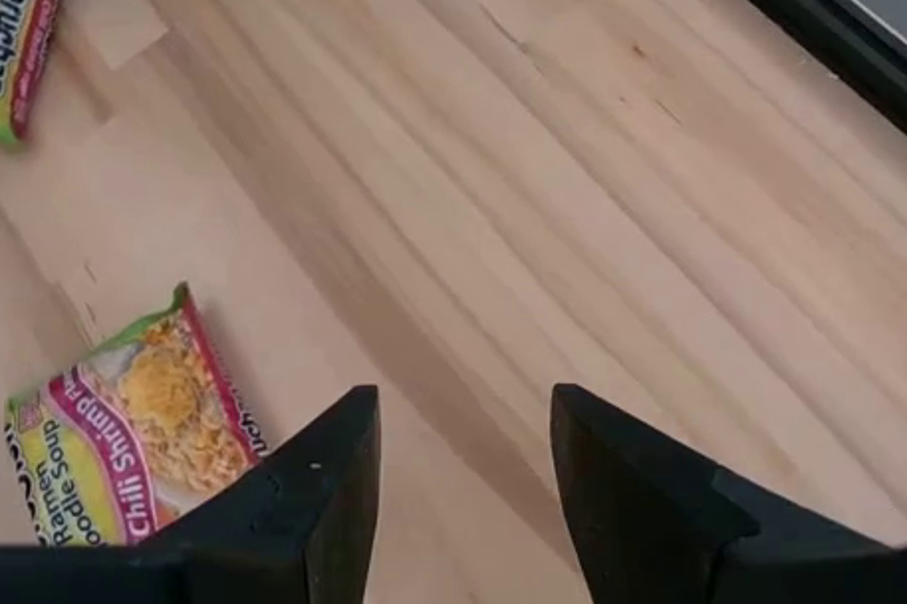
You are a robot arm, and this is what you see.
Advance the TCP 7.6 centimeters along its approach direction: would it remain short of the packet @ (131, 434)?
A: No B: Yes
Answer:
B
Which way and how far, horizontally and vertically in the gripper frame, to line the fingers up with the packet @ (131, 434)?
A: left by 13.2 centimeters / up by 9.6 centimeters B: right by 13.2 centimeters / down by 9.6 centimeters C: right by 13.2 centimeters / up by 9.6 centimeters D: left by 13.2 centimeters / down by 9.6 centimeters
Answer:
D
